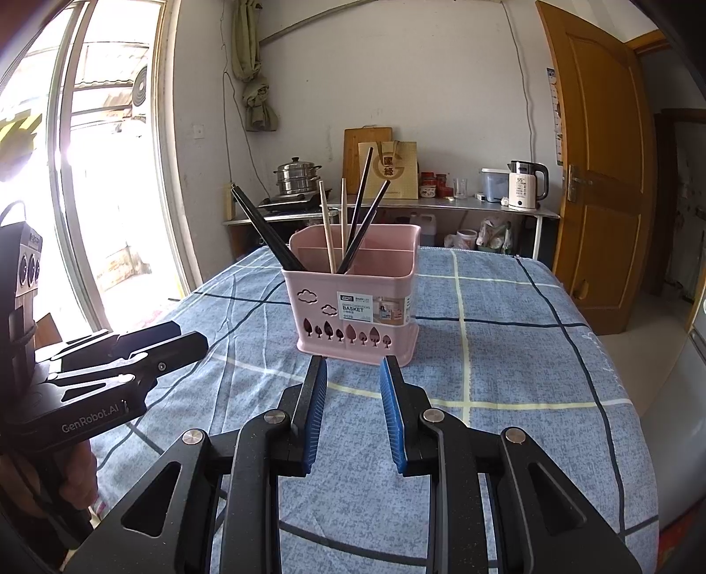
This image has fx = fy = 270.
If I'm looking through this camera, how far away is the spot at pixel (x=229, y=193)? I need it in m.

Roughly 1.420 m

What's farther from the viewpoint: the spot at pixel (x=552, y=284) or the spot at pixel (x=395, y=288)?

The spot at pixel (x=552, y=284)

I want to know how far the spot at pixel (x=402, y=156) is from the spot at pixel (x=552, y=284). I need it in m.

Roughly 1.087 m

Let me know how far beyond the spot at pixel (x=280, y=453) the spot at pixel (x=425, y=270) sits along the viewing direction. I need it in m.

Roughly 0.466 m

